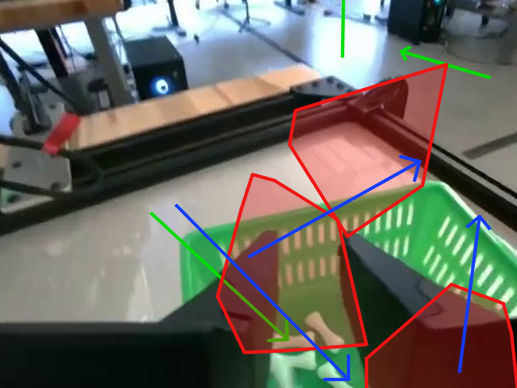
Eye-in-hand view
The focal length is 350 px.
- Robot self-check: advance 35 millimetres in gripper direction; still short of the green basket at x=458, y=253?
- yes
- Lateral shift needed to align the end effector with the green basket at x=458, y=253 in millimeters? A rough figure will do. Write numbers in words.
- right: eighty-four millimetres
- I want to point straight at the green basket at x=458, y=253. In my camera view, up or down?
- down
